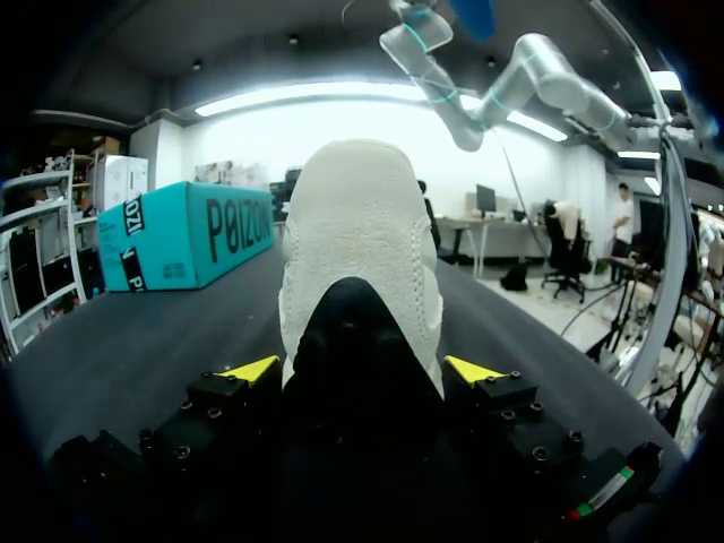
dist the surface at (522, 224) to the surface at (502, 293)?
1.33 meters
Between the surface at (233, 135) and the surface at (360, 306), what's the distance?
3.84 meters
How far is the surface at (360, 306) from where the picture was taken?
0.08 meters
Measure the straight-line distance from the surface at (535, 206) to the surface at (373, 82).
3.25 meters
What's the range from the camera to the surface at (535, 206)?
3.22 meters
